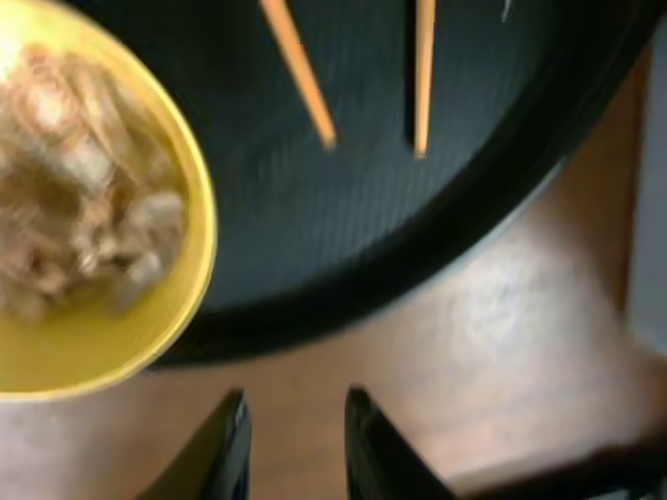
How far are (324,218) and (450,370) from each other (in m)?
0.11

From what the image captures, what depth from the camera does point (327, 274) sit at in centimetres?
20.3

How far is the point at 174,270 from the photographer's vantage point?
16.5cm

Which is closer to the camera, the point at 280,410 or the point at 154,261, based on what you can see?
the point at 154,261

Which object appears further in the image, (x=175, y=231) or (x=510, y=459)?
(x=510, y=459)

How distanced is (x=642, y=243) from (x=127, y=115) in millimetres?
237

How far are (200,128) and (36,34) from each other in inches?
2.34

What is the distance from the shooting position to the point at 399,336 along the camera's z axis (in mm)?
227

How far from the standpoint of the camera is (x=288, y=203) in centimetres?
18.8

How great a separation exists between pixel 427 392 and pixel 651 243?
0.13 meters

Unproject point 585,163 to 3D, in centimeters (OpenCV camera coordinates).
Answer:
(11.4, -4.0, 21.3)

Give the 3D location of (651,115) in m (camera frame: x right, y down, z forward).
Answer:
(0.136, -0.058, 0.202)

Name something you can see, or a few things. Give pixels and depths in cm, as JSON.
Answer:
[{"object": "food scraps", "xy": [24, 181], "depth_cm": 15.4}]

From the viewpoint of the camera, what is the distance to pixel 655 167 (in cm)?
20.8

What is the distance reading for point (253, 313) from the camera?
7.89 inches

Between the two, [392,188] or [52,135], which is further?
[392,188]

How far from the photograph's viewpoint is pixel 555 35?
0.19m

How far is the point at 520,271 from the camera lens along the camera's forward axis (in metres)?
0.23
